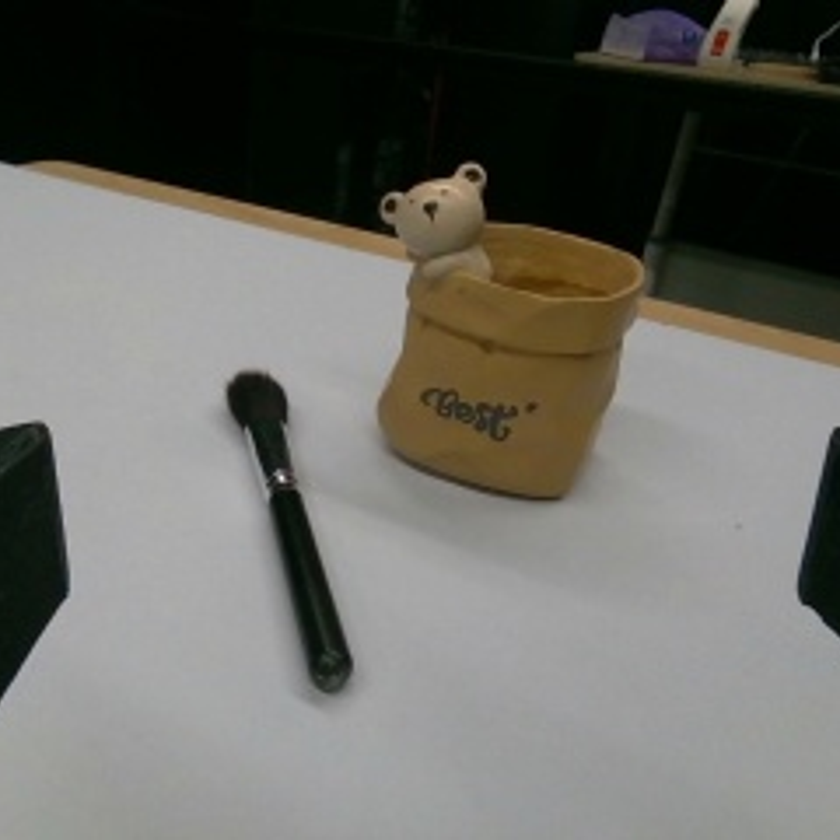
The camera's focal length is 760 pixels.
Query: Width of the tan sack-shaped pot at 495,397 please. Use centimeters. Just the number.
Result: 7.1
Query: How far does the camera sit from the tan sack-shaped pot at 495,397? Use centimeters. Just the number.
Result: 24.9
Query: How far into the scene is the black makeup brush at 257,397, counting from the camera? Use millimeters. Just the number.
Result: 293
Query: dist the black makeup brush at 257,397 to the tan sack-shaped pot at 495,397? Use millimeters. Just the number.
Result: 95
